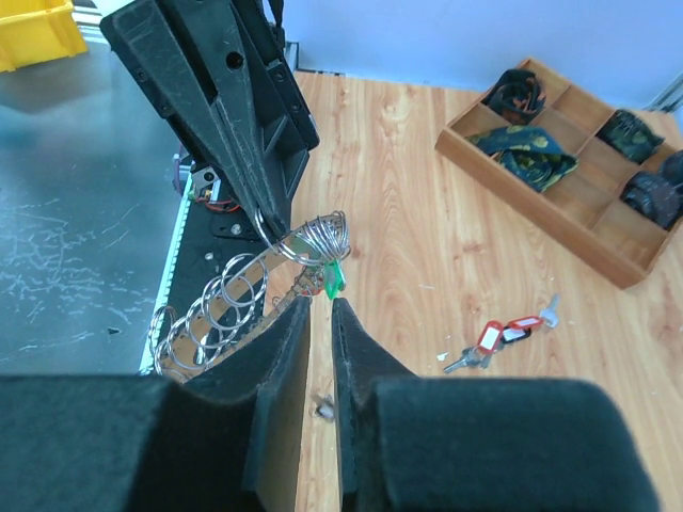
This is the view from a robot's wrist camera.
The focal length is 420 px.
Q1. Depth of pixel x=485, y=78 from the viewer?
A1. 31 inches.

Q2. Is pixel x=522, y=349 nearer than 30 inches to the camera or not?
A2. Yep.

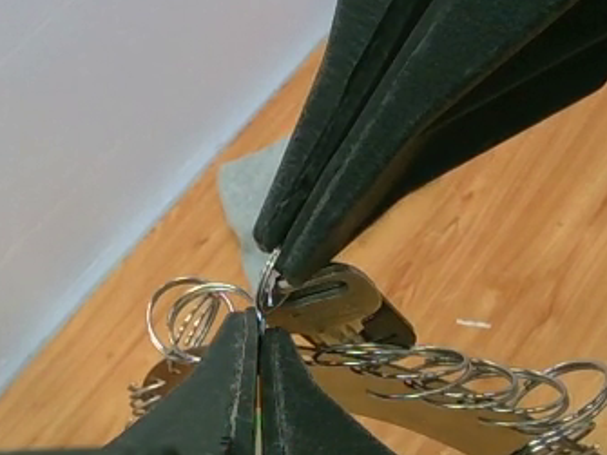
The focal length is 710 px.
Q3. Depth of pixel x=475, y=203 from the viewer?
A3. 24 inches.

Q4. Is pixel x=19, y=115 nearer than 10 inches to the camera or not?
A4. Nope.

